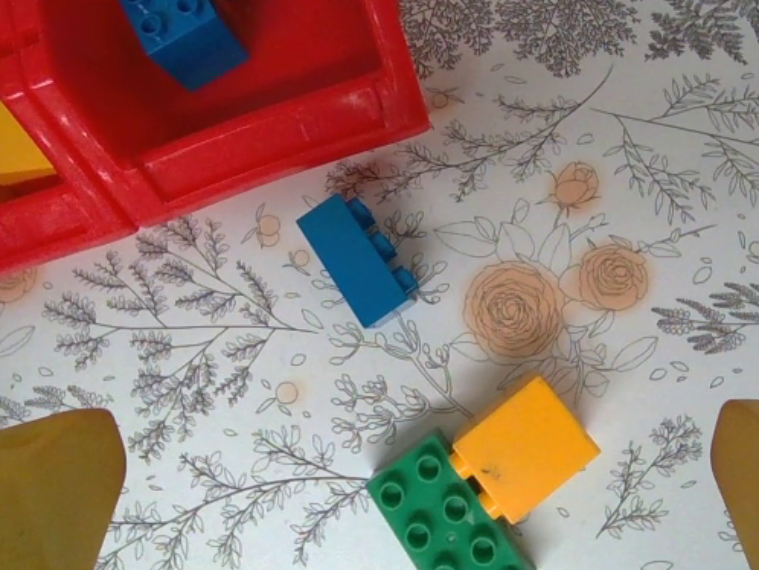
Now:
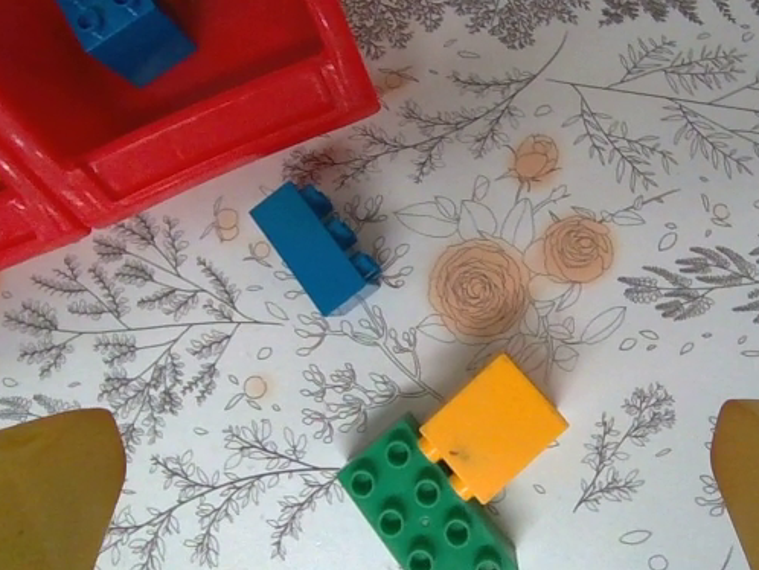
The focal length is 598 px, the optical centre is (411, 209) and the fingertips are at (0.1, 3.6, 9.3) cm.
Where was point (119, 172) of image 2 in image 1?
[172, 174]
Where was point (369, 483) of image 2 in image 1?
[398, 496]
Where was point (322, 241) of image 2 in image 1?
[365, 253]
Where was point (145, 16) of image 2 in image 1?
[206, 23]
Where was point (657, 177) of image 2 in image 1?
[695, 211]
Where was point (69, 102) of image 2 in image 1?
[127, 103]
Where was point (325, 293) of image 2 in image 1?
[365, 304]
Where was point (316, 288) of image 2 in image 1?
[355, 299]
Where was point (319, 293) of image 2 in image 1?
[358, 304]
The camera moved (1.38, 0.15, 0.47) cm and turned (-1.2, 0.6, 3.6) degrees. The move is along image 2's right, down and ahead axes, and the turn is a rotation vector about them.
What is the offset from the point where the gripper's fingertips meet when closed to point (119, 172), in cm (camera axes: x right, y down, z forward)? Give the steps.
Same point in image 1: (172, 174)
Lens distortion: small
Corrected for the turn = (172, 174) rotated by (1.2, -0.6, -3.6) degrees = (162, 177)
Disparity in x = 162 - 119 = 43 px
Pixels from centre = 162 - 411 = -249 px
Depth = (focal length * move right - pixels from centre * move ahead) / disparity = (598 * 1.38 - (-249) * 0.47) / 43 = (825.24 - (-117.03)) / 43 = 942.27 / 43 = 21.9 cm
Right of the camera = (x - centre x) * depth / focal length = (119 - 411) * 21.9 / 598 = -10.7 cm
Down from the camera = (y - centre y) * depth / focal length = (172 - 209) * 21.9 / 598 = -1.4 cm
Offset = (right, down, depth) - fingertips = (-10.7, -1.4, 21.9) - (0.1, 3.6, 9.3) = (-10.8, -5.0, 12.6) cm
Between the fingers? no
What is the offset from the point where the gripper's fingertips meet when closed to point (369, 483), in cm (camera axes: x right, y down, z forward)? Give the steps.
Same point in image 1: (398, 496)
Lens distortion: small
Corrected for the turn = (398, 496) rotated by (1.2, -0.6, -3.6) degrees = (409, 481)
Disparity in x = 409 - 369 = 40 px
Pixels from centre = 409 - 411 = -2 px
Depth = (focal length * move right - pixels from centre * move ahead) / disparity = (598 * 1.38 - (-2) * 0.47) / 40 = (825.24 - (-0.94)) / 40 = 826.18 / 40 = 20.7 cm
Right of the camera = (x - centre x) * depth / focal length = (369 - 411) * 20.7 / 598 = -1.5 cm
Down from the camera = (y - centre y) * depth / focal length = (483 - 209) * 20.7 / 598 = 9.5 cm
Offset = (right, down, depth) - fingertips = (-1.5, 9.5, 20.7) - (0.1, 3.6, 9.3) = (-1.6, 5.9, 11.4) cm
Between the fingers? no
